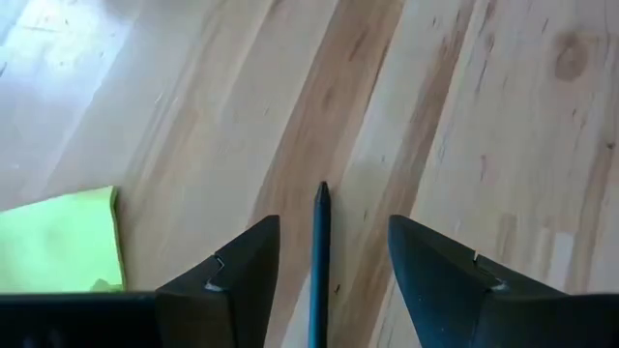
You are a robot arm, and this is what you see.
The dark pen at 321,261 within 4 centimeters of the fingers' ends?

no

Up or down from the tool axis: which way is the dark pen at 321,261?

down

